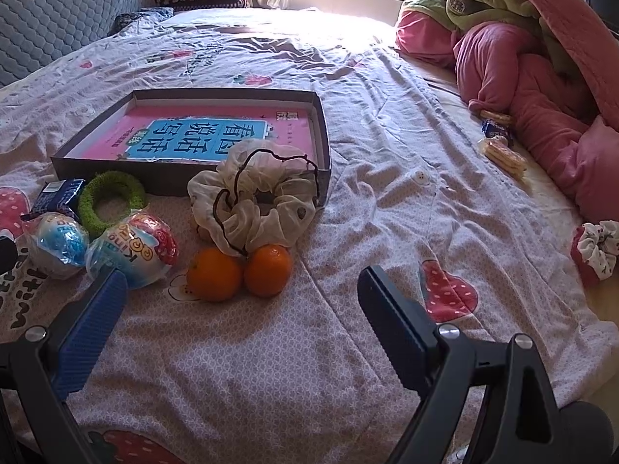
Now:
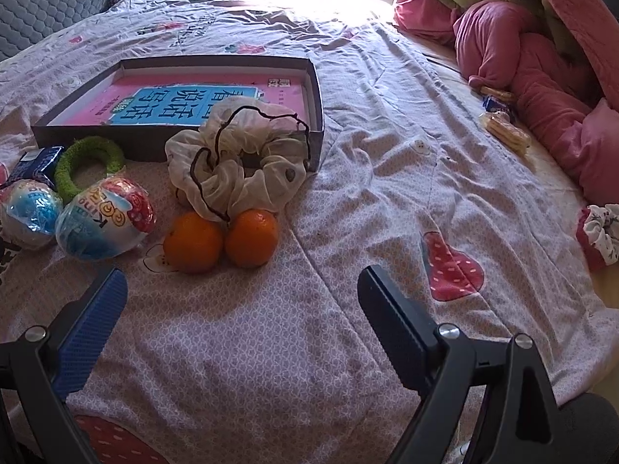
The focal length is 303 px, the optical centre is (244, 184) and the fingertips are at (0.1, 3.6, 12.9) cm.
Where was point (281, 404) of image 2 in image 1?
[296, 415]
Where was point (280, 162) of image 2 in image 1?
[292, 202]
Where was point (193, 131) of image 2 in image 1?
[212, 172]
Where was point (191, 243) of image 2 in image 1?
[213, 275]
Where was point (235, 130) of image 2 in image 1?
[251, 171]
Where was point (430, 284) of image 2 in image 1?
[427, 308]
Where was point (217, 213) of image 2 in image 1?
[236, 249]
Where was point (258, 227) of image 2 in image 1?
[273, 261]
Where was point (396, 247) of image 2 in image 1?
[396, 276]
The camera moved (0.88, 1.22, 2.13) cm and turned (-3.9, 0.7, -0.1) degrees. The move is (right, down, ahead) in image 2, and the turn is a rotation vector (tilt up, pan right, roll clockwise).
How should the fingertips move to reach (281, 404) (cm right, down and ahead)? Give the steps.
Same point in image 1: (296, 415)
Lens distortion: too large to triangulate
Depth ≈ 12.1 cm
Right of the camera ≈ 1.9 cm
Down from the camera ≈ 11.0 cm
Offset = (right, down, depth) - fingertips = (1.9, 11.0, 12.1) - (0.1, 3.6, 12.9) = (1.8, 7.4, -0.8) cm
Between the fingers? no
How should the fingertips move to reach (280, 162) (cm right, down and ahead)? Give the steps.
Same point in image 1: (292, 202)
Lens distortion: small
Without the rotation = (292, 202) rotated by (3.9, -0.7, 0.1) degrees = (288, 181)
Parallax in y = 181 - 162 = 19 px
Pixels from centre = 181 - 184 = -3 px
Depth = (focal length · move down - pixels from centre · move ahead) / parallax = (303 · 1.22 - (-3) · 2.13) / 19 = (369.66 - (-6.39)) / 19 = 376.05 / 19 = 19.8 cm
Right of the camera = (x - centre x) · depth / focal length = (280 - 244) · 19.8 / 303 = 2.4 cm
Down from the camera = (y - centre y) · depth / focal length = (162 - 184) · 19.8 / 303 = -1.4 cm
Offset = (right, down, depth) - fingertips = (2.4, -1.4, 19.8) - (0.1, 3.6, 12.9) = (2.3, -5.0, 6.9) cm
Between the fingers? no
